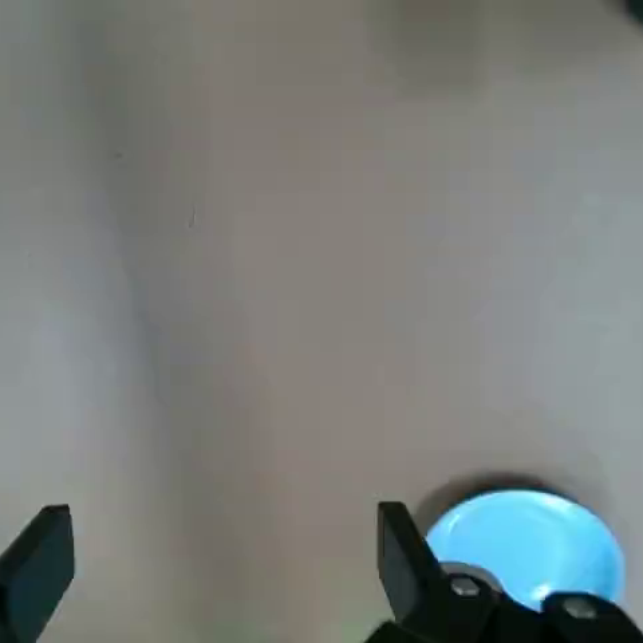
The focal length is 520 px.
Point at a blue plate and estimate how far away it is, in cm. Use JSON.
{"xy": [543, 543], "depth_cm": 54.9}
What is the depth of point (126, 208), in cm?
54.4
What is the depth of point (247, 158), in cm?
50.9
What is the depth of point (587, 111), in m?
0.449
